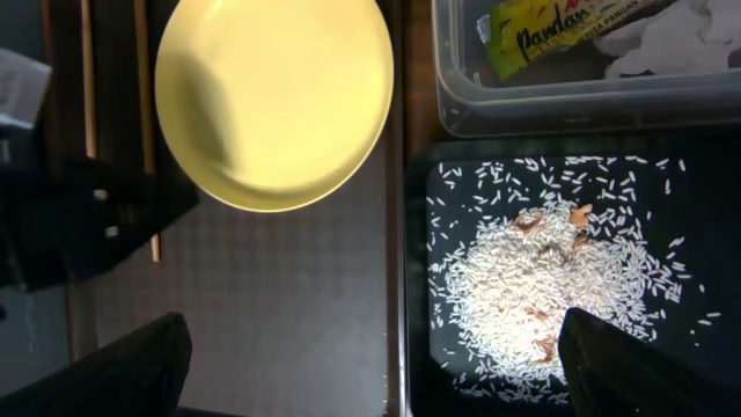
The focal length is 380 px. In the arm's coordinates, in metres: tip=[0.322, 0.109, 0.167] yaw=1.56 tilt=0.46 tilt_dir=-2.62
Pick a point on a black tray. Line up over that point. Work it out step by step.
Black tray: at (692, 213)
Spot straight below the gripper: (429, 247)
Gap right in the image: about 0.158 m
Gap up in the image: about 0.028 m
Image right, in the arm's axes = (cos(yaw), sin(yaw)) = (cos(1.56), sin(1.56)) = (0.011, 1.000)
Image up, in the arm's axes = (-sin(yaw), cos(yaw)) = (-1.000, 0.011)
Move = gap right * image right + gap up * image up = 0.158 * (0.011, 1.000) + 0.028 * (-1.000, 0.011) = (-0.026, 0.158) m
Target = tip + move = (0.322, 0.109) + (-0.026, 0.158) = (0.296, 0.267) m
Length of the move = sqrt((-0.026)^2 + 0.158^2) = 0.160 m
Lined up to begin with (within 0.02 m)? 0.160 >= 0.02, so no
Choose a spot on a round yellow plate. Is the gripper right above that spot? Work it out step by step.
Round yellow plate: at (273, 77)
Spot straight below the gripper: (429, 247)
Gap right in the image: about -0.118 m
Gap up in the image: about 0.126 m
Image right, in the arm's axes = (cos(yaw), sin(yaw)) = (cos(1.56), sin(1.56)) = (0.011, 1.000)
Image up, in the arm's axes = (-sin(yaw), cos(yaw)) = (-1.000, 0.011)
Move = gap right * image right + gap up * image up = -0.118 * (0.011, 1.000) + 0.126 * (-1.000, 0.011) = (-0.127, -0.117) m
Target = tip + move = (0.322, 0.109) + (-0.127, -0.117) = (0.195, -0.008) m
Length of the move = sqrt((-0.127)^2 + (-0.117)^2) = 0.173 m
Lined up (within 0.02 m)? 0.173 >= 0.02, so no
